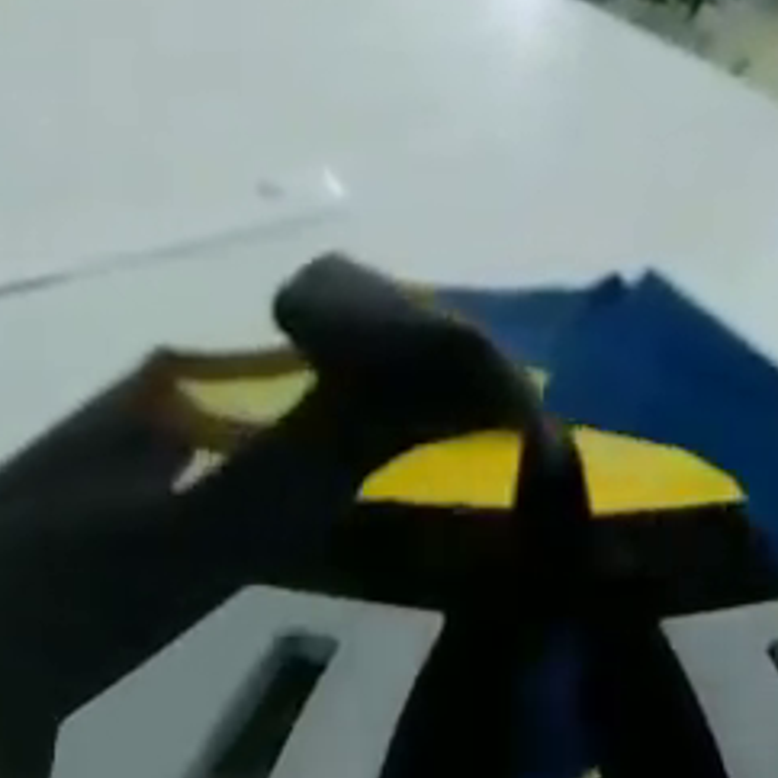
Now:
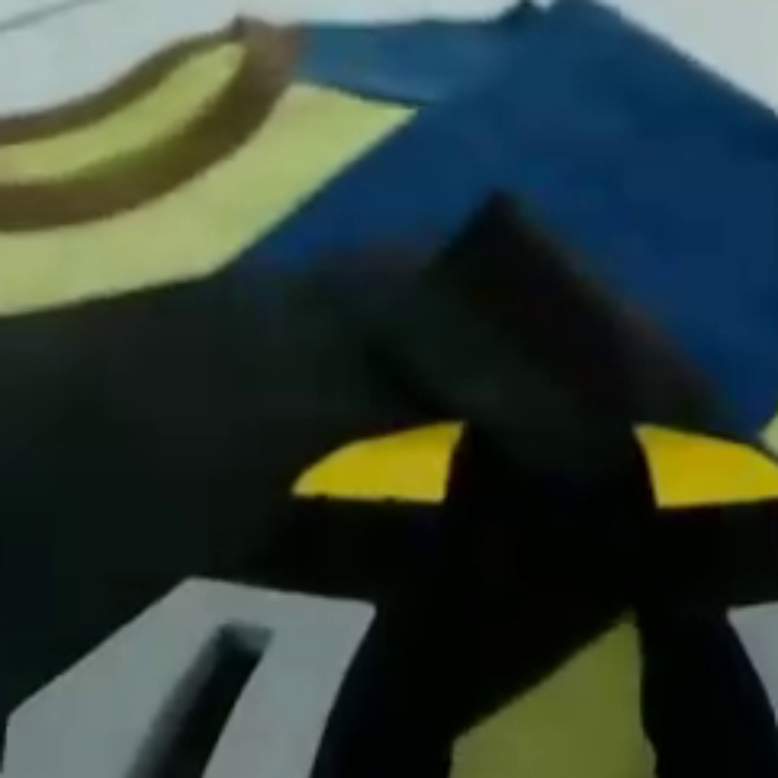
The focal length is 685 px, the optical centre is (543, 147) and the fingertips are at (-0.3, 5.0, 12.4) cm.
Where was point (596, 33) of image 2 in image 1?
[669, 312]
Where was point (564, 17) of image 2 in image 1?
[645, 297]
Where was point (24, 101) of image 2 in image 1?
[222, 339]
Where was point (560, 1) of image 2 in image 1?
[643, 283]
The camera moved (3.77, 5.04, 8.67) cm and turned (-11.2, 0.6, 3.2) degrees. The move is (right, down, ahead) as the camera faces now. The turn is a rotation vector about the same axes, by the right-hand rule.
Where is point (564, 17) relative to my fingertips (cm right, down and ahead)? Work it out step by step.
In image 1: (645, 297)
Lens distortion: small
Corrected for the turn = (645, 297) rotated by (11.2, -0.6, -3.2) degrees = (640, 155)
Parallax in y = 155 - 17 = 138 px
Pixels from centre = 155 - 147 = 8 px
Depth = (focal length · move down - pixels from centre · move ahead) / parallax = (685 · 5.04 - 8 · 8.67) / 138 = (3452.4 - 69.36) / 138 = 3383.04 / 138 = 24.5 cm
Right of the camera = (x - centre x) · depth / focal length = (564 - 543) · 24.5 / 685 = 0.8 cm
Down from the camera = (y - centre y) · depth / focal length = (17 - 147) · 24.5 / 685 = -4.6 cm
Offset = (right, down, depth) - fingertips = (0.8, -4.6, 24.5) - (-0.3, 5.0, 12.4) = (1.1, -9.6, 12.1) cm
Between the fingers? no
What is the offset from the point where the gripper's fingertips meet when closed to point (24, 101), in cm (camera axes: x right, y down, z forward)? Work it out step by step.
In image 1: (222, 339)
Lens distortion: too large to triangulate
Estimated depth ≈ 18.2 cm
Right of the camera ≈ -17.6 cm
Down from the camera ≈ -1.6 cm
Offset = (right, down, depth) - fingertips = (-17.6, -1.6, 18.2) - (-0.3, 5.0, 12.4) = (-17.3, -6.6, 5.8) cm
Between the fingers? no
